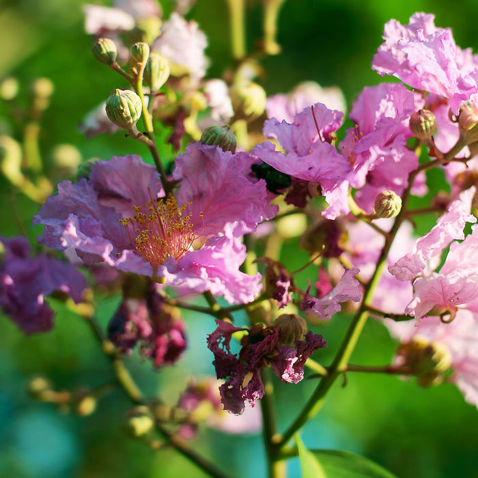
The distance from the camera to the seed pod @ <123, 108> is 20 cm.
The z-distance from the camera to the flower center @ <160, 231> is 22 cm.
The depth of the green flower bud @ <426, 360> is 24 cm.
